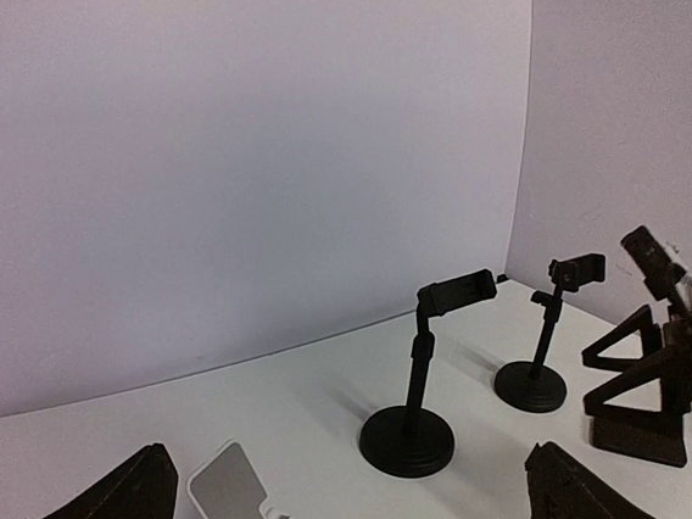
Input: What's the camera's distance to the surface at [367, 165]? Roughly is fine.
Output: 67 centimeters
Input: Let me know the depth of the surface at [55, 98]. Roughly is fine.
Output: 38 centimeters
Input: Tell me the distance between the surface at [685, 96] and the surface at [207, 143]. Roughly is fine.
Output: 85 centimeters
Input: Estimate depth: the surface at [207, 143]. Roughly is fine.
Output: 51 centimeters
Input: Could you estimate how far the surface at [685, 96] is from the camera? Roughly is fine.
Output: 57 centimeters
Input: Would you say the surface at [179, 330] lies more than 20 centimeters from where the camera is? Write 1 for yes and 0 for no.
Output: 1
